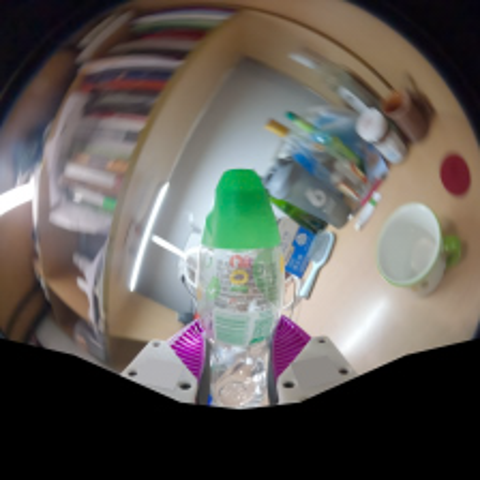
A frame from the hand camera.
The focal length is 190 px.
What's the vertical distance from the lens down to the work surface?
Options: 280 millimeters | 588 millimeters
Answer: 280 millimeters
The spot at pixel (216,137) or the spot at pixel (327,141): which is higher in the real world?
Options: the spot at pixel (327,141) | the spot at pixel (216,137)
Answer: the spot at pixel (216,137)
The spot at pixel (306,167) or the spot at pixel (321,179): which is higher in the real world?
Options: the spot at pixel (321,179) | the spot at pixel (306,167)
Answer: the spot at pixel (306,167)
